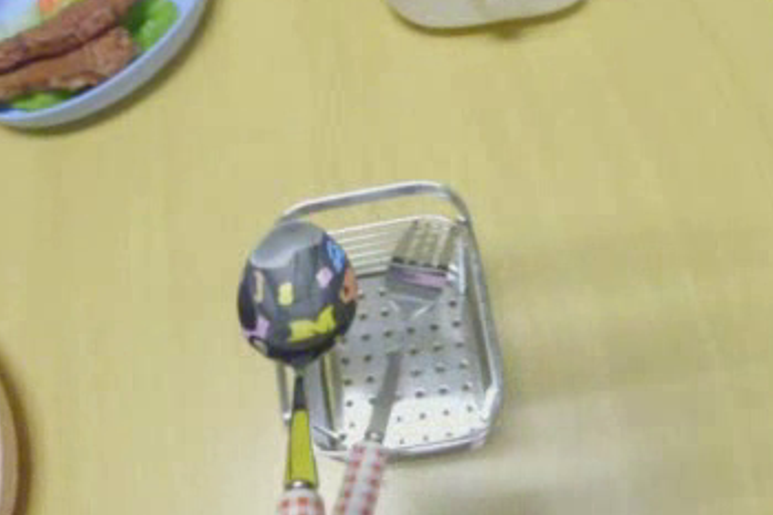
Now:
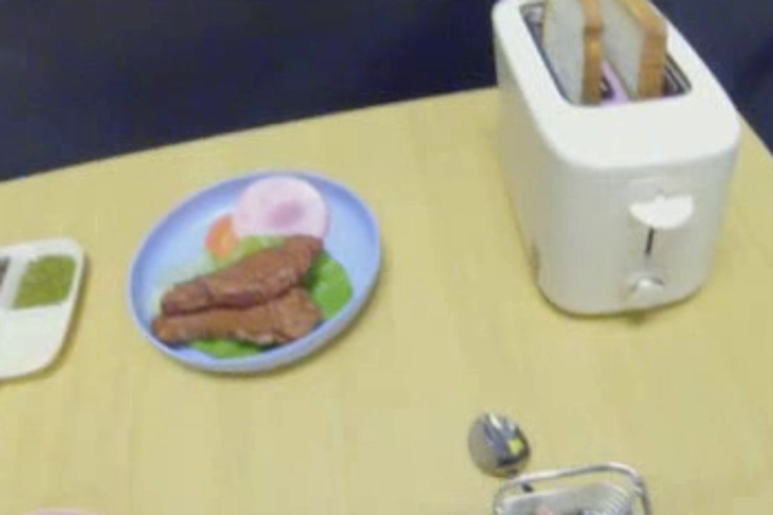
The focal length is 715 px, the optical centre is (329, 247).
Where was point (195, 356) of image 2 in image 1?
[13, 115]
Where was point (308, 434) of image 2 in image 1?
[127, 183]
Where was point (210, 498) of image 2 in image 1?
[29, 266]
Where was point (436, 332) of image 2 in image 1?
[269, 62]
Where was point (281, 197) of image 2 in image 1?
out of view
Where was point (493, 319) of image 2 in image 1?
[334, 43]
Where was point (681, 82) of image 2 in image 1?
out of view
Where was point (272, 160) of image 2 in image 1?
out of view
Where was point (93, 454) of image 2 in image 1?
out of view
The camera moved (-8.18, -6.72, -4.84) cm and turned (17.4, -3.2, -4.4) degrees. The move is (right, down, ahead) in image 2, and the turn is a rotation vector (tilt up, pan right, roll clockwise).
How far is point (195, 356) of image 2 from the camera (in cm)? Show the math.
Same point in image 1: (13, 115)
Lens distortion: too large to triangulate
Depth by eye ≈ 50.0 cm
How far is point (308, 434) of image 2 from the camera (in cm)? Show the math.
Same point in image 1: (127, 183)
Lens distortion: too large to triangulate
Depth by eye ≈ 45.3 cm
